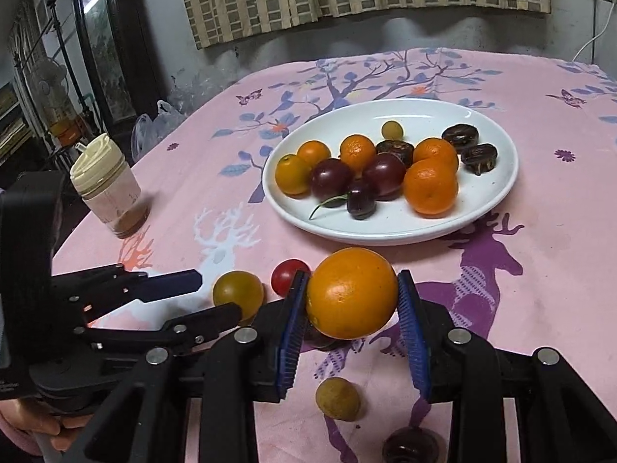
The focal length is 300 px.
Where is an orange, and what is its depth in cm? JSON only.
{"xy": [353, 288], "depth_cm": 10.7}
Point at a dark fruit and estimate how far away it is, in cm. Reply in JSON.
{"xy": [385, 172], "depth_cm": 26.1}
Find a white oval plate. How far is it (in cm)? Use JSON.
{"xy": [394, 223], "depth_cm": 25.2}
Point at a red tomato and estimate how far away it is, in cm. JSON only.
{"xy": [282, 276], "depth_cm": 21.2}
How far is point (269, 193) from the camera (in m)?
0.267
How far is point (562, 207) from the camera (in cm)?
23.1
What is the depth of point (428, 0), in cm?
80.6
